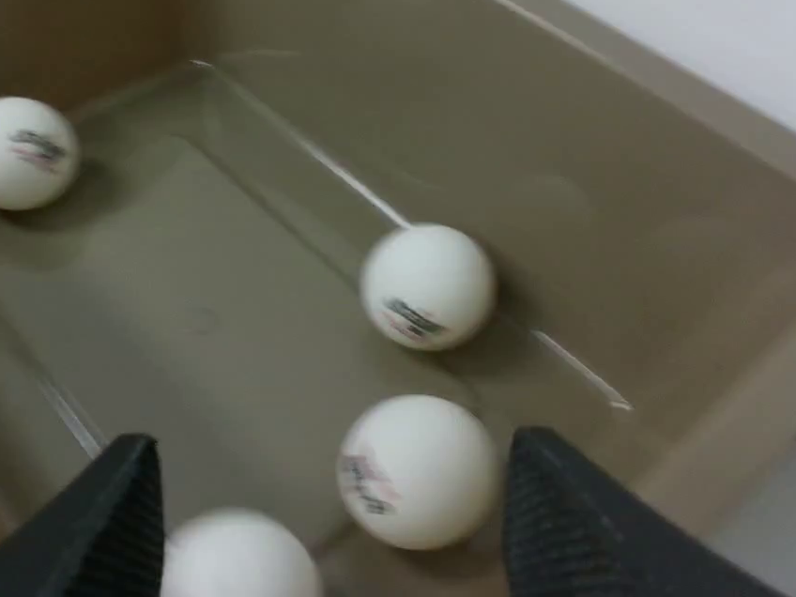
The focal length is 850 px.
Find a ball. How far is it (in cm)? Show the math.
Location: (16, 152)
Edges: (15, 98), (15, 209)
Apparent size = 209 - 98 = 111 px
Real size ≈ 3.9 cm
Distance from the camera = focal length × real size / apparent size = 850 × 3.9 / 111 = 29.9 cm
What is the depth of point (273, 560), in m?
0.21
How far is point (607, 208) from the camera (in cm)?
24.8
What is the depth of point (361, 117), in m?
0.32
